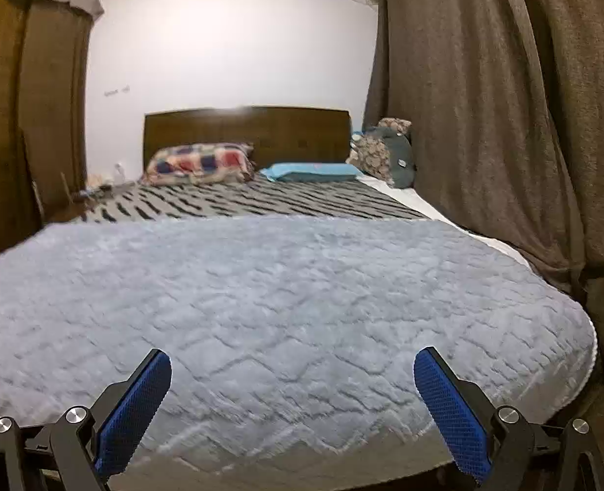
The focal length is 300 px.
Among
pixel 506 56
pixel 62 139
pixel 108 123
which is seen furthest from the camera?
pixel 108 123

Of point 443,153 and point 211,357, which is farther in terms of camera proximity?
point 443,153

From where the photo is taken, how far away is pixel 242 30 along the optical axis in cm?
174.5

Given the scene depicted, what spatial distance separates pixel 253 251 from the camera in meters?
0.649

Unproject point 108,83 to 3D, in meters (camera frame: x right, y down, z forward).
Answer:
(-1.423, -1.257, 1.682)

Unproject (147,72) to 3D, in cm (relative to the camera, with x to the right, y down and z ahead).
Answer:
(-109.4, -128.6, 172.1)

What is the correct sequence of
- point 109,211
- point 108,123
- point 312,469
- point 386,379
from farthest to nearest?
point 108,123 → point 109,211 → point 386,379 → point 312,469

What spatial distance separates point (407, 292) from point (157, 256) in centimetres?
51.6

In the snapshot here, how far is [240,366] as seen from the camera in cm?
31.3

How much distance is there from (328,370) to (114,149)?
2.265m

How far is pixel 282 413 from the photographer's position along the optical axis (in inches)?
10.78

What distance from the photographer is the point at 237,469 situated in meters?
0.252

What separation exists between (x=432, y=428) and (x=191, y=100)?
2210 millimetres

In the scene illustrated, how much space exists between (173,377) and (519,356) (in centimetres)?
47.2

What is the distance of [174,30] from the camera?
1651 mm

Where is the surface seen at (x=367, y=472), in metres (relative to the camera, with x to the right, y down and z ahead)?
(0.081, 0.264, 0.276)

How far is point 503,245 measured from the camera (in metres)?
0.857

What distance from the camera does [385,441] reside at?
10.71 inches

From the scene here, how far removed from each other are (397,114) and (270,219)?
1.479 m

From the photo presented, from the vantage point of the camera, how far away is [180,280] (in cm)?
51.3

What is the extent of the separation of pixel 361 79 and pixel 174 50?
138.2cm

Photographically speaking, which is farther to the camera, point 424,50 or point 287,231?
point 424,50

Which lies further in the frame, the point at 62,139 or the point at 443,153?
the point at 62,139
